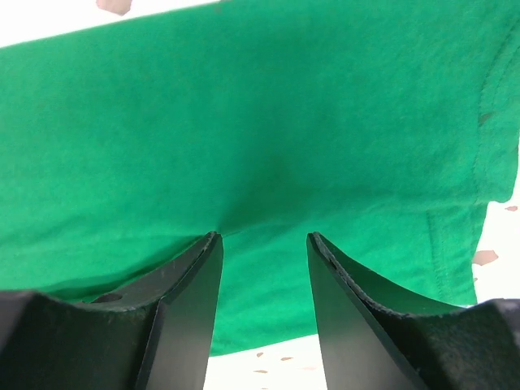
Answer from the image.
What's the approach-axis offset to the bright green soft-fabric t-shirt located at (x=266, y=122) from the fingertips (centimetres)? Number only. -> 3
